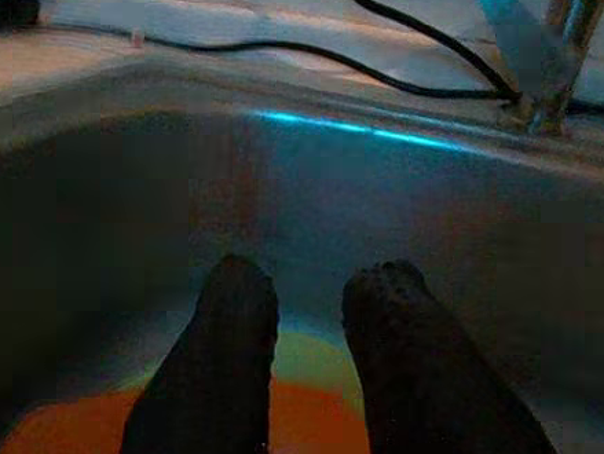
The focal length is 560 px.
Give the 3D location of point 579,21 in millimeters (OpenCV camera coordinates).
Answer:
(150, -111, 305)

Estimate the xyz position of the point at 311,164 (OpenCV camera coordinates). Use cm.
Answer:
(0.5, -3.8, 33.6)

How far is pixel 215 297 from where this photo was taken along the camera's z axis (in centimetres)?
8.5

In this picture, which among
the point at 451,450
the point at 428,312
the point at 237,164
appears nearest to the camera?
the point at 451,450

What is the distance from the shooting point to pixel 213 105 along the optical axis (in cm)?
33.2

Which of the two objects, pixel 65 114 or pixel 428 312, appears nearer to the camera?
pixel 428 312

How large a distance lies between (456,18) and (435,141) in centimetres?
10.8

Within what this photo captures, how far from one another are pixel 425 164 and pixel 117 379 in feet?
0.73

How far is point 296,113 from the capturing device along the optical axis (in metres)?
0.33

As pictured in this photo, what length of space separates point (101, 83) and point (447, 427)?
1.060 feet

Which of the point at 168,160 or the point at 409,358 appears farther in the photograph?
the point at 168,160

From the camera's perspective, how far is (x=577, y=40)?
0.31 m

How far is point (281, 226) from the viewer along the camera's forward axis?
0.35 meters

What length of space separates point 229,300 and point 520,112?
29.0 centimetres

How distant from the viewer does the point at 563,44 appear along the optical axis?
29.1 cm

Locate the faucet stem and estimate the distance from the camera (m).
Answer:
(571, 17), 0.307 m

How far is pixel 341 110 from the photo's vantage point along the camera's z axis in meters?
0.34

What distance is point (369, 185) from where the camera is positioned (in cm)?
33.1
